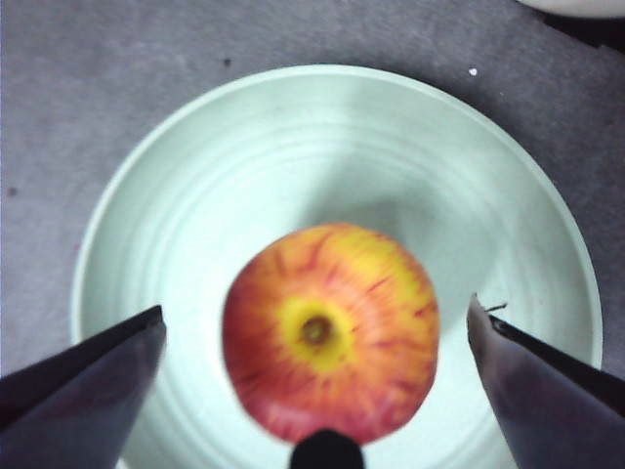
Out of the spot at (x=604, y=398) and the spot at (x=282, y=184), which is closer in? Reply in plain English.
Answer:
Out of the spot at (x=604, y=398) and the spot at (x=282, y=184), closest to the camera is the spot at (x=604, y=398).
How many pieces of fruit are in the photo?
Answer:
Just one
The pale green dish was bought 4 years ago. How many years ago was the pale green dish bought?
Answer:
The pale green dish was bought 4 years ago.
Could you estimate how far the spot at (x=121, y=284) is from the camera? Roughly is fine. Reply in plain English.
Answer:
The spot at (x=121, y=284) has a depth from the camera of 190 mm.
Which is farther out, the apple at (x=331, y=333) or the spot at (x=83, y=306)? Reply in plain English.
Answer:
Checking the apple at (x=331, y=333) against the spot at (x=83, y=306), the farther from the camera turns out to be the spot at (x=83, y=306).
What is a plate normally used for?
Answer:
Serving or holding food
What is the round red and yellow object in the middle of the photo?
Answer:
It is an apple.
